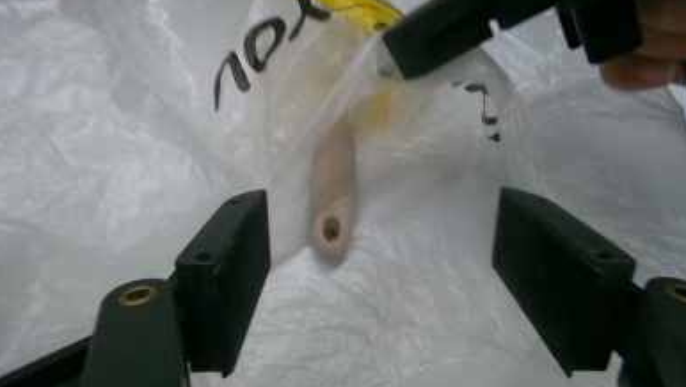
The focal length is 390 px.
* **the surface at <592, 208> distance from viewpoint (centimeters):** 21
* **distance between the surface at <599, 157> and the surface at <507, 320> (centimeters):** 14
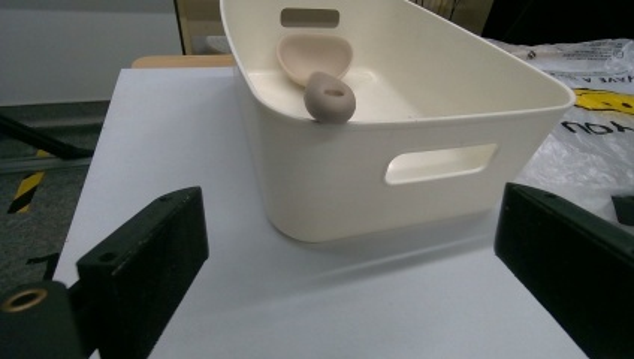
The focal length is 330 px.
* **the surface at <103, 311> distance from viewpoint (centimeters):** 6
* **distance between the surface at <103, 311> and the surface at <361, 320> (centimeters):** 14
